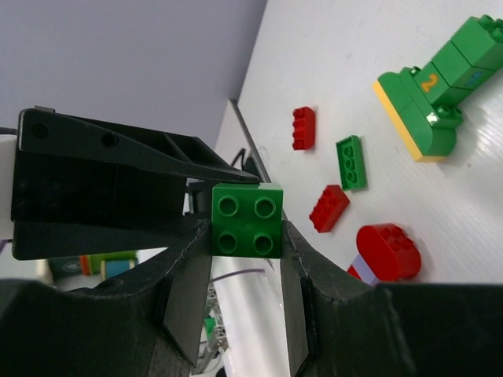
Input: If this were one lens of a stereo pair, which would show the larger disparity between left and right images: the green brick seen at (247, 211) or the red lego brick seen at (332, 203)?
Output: the green brick
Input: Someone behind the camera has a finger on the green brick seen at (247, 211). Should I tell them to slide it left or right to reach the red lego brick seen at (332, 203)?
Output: right
